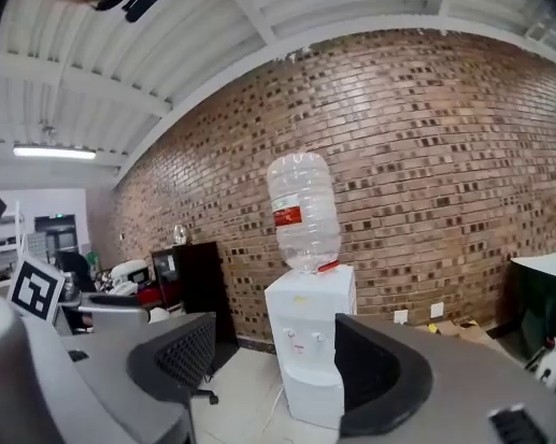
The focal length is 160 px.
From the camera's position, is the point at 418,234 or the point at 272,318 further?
the point at 418,234

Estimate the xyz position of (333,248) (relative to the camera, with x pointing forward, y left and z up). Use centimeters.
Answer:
(53.6, -19.2, -9.1)

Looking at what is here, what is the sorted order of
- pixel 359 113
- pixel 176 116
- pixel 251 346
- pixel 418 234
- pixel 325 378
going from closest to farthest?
pixel 325 378 → pixel 418 234 → pixel 359 113 → pixel 251 346 → pixel 176 116

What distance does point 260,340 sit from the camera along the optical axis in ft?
3.907

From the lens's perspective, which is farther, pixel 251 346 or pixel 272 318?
pixel 251 346

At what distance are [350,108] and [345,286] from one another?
1.041m

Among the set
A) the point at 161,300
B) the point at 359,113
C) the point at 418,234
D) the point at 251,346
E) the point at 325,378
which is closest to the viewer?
the point at 325,378

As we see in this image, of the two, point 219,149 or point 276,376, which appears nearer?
point 276,376

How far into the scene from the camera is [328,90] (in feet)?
2.995

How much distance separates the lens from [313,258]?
534mm

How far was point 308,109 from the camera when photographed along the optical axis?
974 mm

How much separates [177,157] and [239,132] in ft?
2.627

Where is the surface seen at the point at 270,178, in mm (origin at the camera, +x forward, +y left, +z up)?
(606, 28, 164)

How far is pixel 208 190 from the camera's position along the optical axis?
132.7cm

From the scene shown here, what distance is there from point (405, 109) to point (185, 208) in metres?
1.917

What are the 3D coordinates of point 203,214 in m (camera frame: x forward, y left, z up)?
(1.360, 0.657, 0.071)

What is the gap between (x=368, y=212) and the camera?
877 mm

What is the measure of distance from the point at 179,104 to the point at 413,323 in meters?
2.937

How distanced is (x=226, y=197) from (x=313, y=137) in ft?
2.557

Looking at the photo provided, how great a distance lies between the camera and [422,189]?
2.447 feet

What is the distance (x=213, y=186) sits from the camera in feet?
4.271

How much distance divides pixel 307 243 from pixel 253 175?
789 mm

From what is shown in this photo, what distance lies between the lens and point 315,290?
472 millimetres
